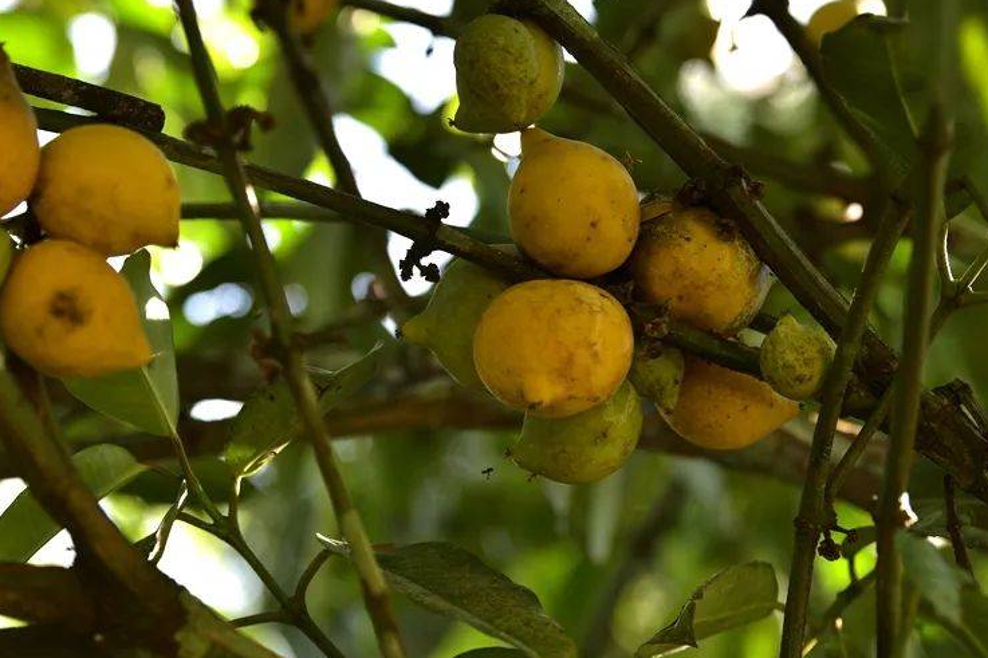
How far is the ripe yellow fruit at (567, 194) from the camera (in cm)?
84.4
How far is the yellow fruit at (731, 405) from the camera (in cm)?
86.9
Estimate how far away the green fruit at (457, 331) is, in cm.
86.3
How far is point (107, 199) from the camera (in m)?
0.794
